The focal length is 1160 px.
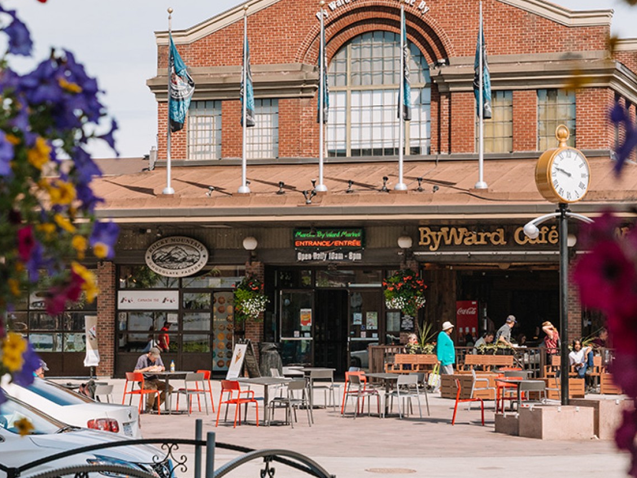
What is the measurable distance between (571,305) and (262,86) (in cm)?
1207

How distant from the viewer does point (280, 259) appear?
32.5 m

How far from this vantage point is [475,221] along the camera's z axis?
98.7ft

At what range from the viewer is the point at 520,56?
33.1 metres

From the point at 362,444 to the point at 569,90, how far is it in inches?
687

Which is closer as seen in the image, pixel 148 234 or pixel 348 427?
pixel 348 427

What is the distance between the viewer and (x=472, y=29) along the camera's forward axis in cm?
3377

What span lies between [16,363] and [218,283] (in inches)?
1215

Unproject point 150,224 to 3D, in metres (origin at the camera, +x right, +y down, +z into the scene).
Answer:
(-4.64, -0.41, 32.25)

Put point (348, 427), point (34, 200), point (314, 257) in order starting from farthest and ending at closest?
point (314, 257) > point (348, 427) > point (34, 200)

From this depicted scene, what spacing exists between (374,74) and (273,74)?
3.14 metres

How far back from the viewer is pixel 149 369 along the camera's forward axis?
2434cm

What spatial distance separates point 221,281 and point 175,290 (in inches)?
53.3

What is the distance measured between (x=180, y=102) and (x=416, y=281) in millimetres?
8340

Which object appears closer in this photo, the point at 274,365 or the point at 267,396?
the point at 267,396

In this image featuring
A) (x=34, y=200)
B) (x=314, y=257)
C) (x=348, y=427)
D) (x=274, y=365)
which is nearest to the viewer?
(x=34, y=200)

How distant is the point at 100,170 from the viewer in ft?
9.93

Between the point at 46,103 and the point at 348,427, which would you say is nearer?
the point at 46,103

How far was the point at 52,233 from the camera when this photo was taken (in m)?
2.69

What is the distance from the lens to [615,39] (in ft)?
5.61

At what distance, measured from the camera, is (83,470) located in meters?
5.00

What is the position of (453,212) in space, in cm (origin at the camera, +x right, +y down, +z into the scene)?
(340, -68, 2914)

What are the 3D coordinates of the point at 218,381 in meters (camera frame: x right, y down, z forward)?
(-2.71, 3.87, 31.94)
